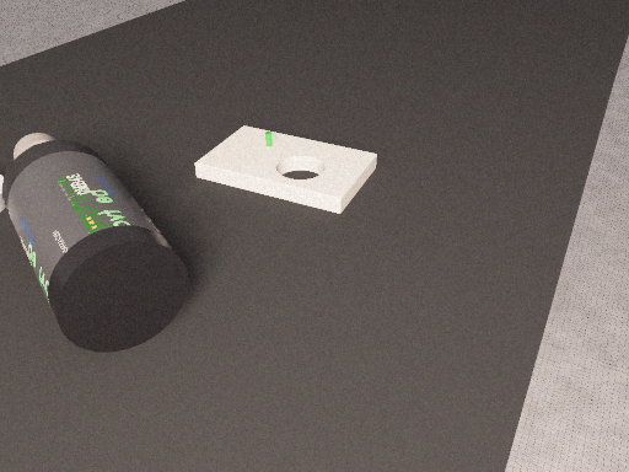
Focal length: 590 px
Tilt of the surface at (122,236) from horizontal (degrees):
11
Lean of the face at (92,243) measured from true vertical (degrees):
76
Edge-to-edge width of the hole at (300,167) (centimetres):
3.5
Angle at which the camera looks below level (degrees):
35
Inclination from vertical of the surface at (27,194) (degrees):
48
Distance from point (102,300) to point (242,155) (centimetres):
19.3
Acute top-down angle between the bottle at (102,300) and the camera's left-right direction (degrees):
56
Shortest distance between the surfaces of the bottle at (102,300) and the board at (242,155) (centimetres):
6.9
